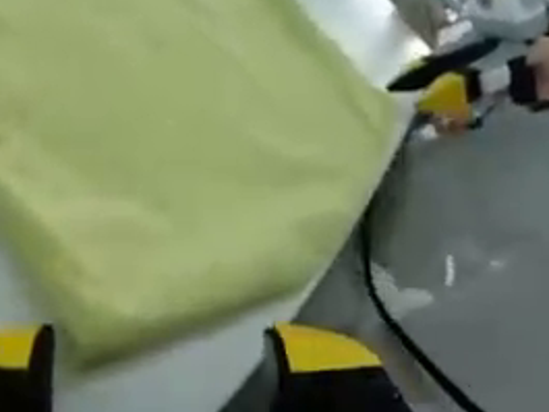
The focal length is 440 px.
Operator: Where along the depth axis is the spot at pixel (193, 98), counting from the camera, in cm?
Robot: 21.1
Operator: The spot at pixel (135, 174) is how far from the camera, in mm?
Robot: 164
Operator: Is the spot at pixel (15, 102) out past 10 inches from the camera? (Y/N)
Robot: N.
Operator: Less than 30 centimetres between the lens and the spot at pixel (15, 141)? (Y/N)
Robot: Y.
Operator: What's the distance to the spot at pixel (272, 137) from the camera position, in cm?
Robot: 24.5
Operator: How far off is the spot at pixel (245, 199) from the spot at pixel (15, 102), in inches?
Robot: 4.3
